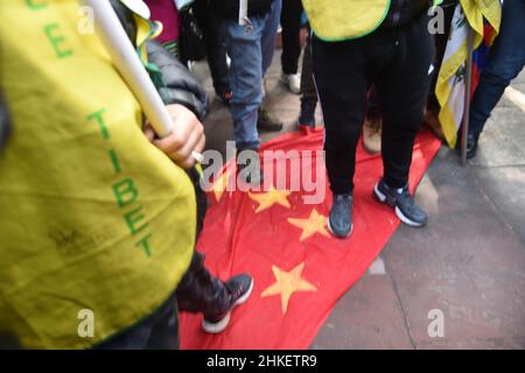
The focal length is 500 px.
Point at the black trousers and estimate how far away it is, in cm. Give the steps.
Location: (392, 89)
Endpoints: (348, 191), (392, 28)
Size in the image = √((392 − 348)² + (191 − 28)²) = 169 px
True size ≈ 65.1 cm
Distance from the camera = focal length × true size ÷ size in the image = 500 × 65.1 ÷ 169 = 192.6 cm
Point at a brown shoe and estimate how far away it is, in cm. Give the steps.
Location: (372, 135)
Endpoints: (371, 154), (373, 118)
Size in the image = √((373 − 371)² + (154 − 118)²) = 36 px
True size ≈ 20.1 cm
Distance from the camera = focal length × true size ÷ size in the image = 500 × 20.1 ÷ 36 = 279.2 cm
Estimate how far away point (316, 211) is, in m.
2.424
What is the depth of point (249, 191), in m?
2.554
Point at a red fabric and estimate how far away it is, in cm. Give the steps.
Location: (287, 252)
Endpoints: (182, 347), (427, 131)
Size in the image = √((427 − 182)² + (347 − 131)²) = 327 px
True size ≈ 145.2 cm
Distance from the camera = focal length × true size ÷ size in the image = 500 × 145.2 ÷ 327 = 222.0 cm
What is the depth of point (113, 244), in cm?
109.2
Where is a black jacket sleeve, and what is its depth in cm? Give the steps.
Location: (177, 82)
Endpoints: (148, 43), (204, 115)
Size in the image = √((204 − 148)² + (115 − 43)²) = 91 px
True size ≈ 23.3 cm
Distance from the camera = focal length × true size ÷ size in the image = 500 × 23.3 ÷ 91 = 128.0 cm
